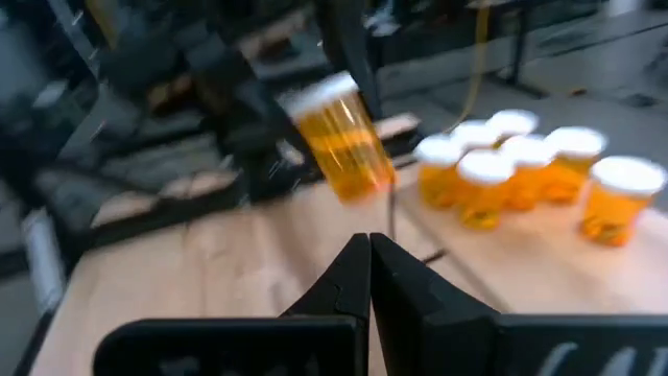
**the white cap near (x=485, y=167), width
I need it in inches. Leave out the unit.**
1.9

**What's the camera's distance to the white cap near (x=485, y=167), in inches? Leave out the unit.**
11.8

